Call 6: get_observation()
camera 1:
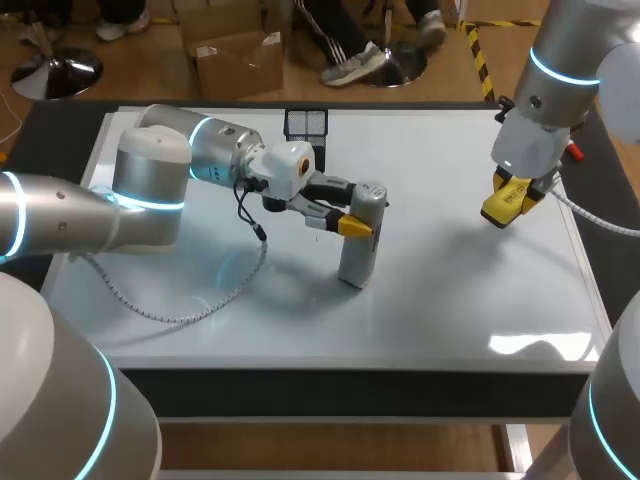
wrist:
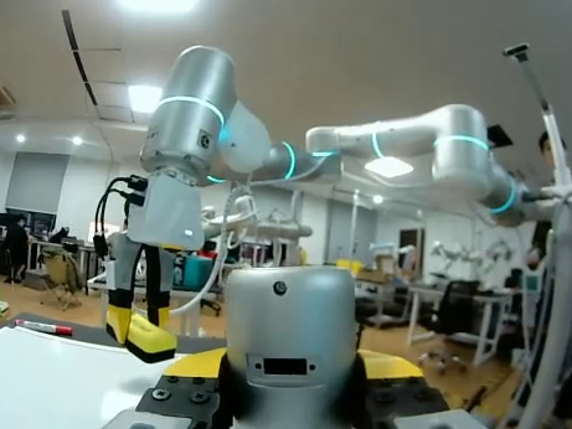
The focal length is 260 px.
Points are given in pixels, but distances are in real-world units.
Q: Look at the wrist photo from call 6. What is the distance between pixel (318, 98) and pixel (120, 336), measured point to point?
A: 2.80 m
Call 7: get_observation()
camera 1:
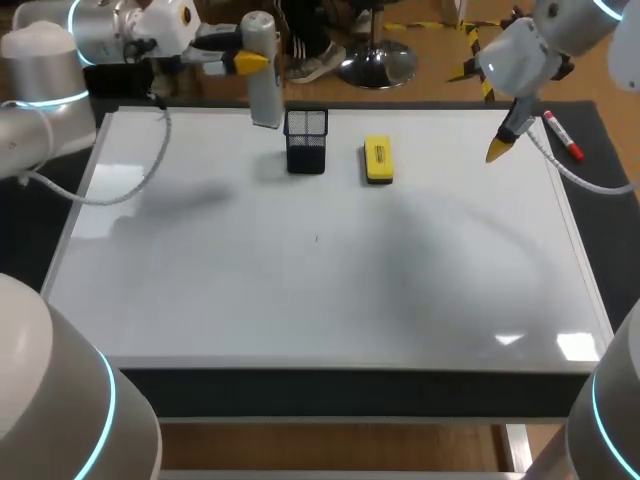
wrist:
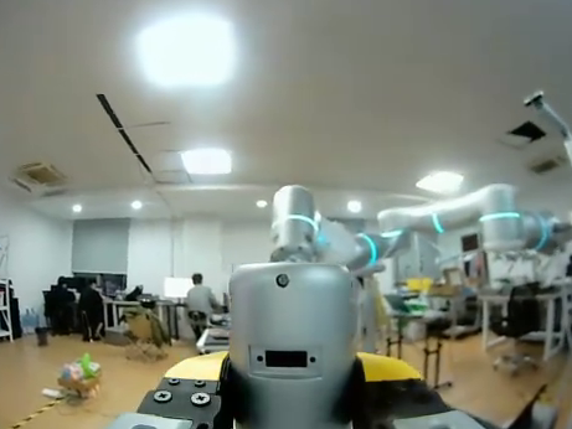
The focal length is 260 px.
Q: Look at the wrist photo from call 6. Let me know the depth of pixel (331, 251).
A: 4.83 m
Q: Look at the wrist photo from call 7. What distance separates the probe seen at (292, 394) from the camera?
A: 0.07 m
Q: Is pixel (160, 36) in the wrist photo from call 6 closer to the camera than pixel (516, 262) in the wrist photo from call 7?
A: Yep
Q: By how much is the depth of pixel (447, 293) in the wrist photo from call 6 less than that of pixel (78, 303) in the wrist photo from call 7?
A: 1.46 m
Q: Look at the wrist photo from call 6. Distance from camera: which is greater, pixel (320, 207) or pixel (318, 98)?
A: Pixel (320, 207)
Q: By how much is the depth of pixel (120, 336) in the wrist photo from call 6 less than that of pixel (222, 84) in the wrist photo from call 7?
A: 1.73 m
